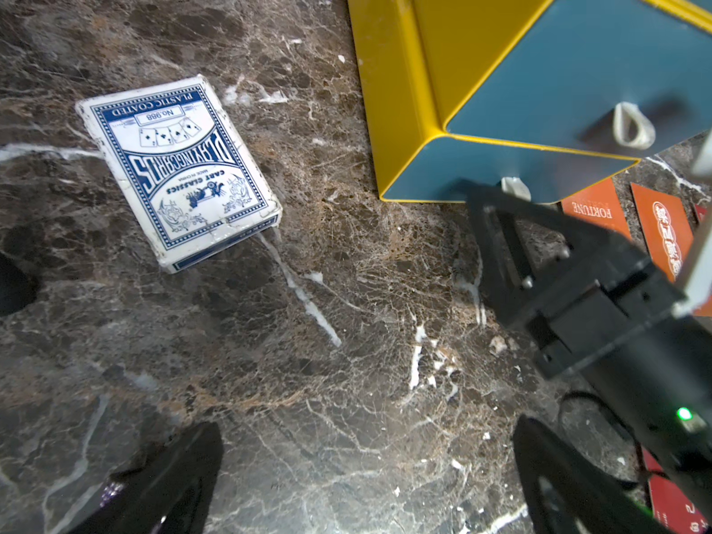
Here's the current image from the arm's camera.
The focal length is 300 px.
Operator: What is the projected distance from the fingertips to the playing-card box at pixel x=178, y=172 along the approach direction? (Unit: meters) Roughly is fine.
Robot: About 0.10m.
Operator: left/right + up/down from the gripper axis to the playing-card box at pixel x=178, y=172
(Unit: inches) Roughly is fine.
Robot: Move the gripper 4in to the left and 2in up.
